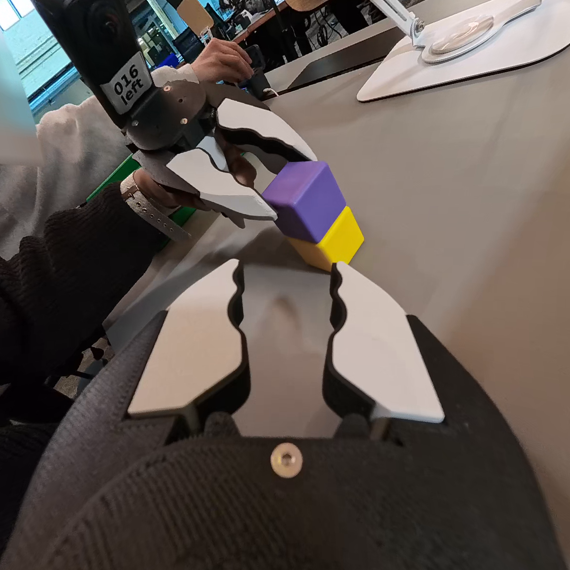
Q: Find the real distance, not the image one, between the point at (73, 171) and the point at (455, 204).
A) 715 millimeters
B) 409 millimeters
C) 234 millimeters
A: A
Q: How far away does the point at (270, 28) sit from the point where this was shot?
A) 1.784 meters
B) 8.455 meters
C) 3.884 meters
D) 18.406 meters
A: A
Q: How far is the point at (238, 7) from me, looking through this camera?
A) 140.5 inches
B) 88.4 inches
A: B
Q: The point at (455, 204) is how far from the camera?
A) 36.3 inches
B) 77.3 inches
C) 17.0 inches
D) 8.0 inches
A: D
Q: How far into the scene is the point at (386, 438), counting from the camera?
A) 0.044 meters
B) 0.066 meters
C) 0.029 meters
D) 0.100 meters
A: B
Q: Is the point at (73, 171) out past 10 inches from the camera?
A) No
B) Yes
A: B
